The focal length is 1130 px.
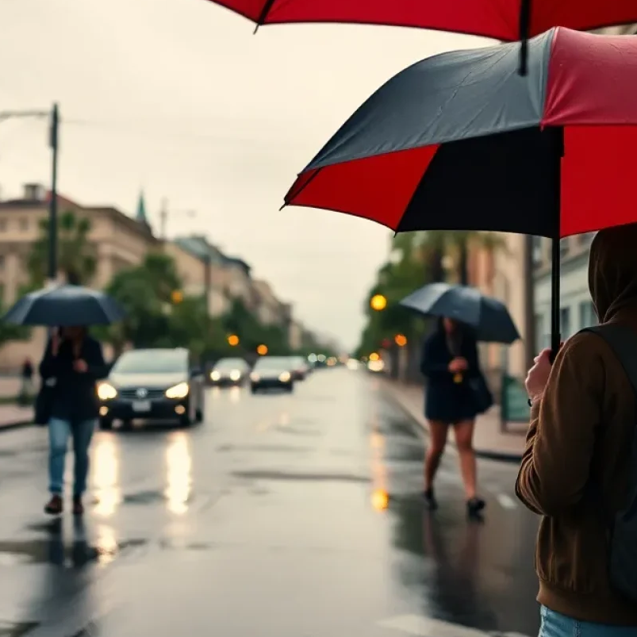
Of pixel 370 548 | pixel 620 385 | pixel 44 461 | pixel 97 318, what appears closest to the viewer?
pixel 620 385

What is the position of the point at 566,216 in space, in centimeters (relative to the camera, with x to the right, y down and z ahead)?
(85, -35, 385)

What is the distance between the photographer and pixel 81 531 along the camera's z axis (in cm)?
915

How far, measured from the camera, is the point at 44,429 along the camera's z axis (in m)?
23.6

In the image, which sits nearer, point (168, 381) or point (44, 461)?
point (44, 461)

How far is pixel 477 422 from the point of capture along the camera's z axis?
25700 millimetres

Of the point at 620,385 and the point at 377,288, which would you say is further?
the point at 377,288

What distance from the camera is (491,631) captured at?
19.4ft

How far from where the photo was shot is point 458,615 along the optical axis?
6265 millimetres

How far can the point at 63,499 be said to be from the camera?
10.6 meters

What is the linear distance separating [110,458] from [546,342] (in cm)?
1947

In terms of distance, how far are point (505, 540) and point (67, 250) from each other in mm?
59516

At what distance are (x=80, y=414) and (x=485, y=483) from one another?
5460mm

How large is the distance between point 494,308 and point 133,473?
5431 mm

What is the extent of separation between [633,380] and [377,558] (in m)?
6.03

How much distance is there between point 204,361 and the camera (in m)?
78.2

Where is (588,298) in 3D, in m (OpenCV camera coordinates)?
(6.57, -0.48, 27.42)

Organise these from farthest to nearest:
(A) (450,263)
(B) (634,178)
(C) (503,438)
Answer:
(A) (450,263) → (C) (503,438) → (B) (634,178)

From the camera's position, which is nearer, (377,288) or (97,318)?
(97,318)

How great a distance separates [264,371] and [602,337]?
46.1m

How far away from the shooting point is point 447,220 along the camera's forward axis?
379cm

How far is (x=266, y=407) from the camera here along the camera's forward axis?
33.8 metres

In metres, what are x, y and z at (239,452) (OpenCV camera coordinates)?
(-1.19, 2.02, 17.03)
